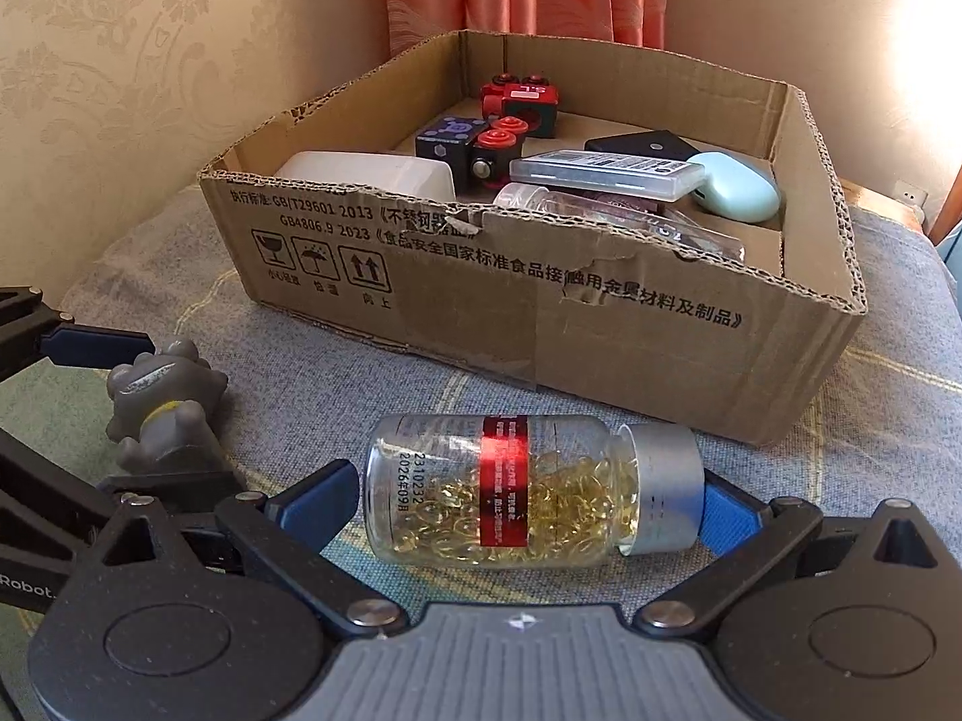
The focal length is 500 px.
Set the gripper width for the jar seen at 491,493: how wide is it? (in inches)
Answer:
1.5
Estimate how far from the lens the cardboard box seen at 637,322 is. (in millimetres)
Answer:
147
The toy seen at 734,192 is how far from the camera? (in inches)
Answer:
9.1
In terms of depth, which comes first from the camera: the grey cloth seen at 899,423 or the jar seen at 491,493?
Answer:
jar
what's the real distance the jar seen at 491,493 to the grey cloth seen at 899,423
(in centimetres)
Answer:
19.4
